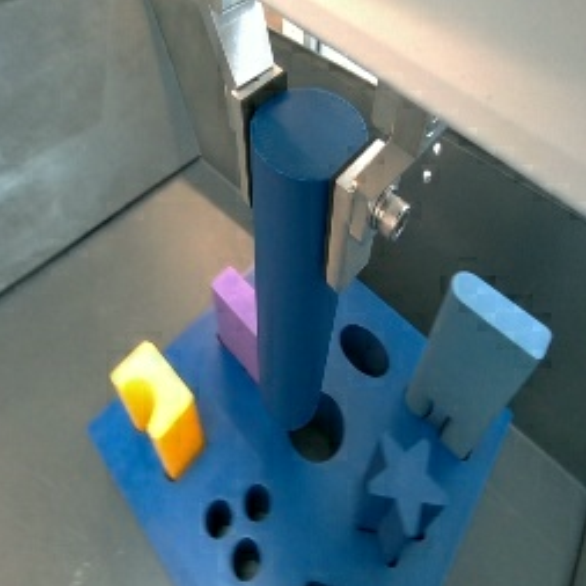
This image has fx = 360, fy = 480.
How far from the camera would you say point (469,38) is?
0.065 m
Looking at this photo, what's the depth of point (487,272)?
0.307 m
Looking at this photo, is point (144,311) or point (242,464) farther from where the picture was taken?
Point (144,311)
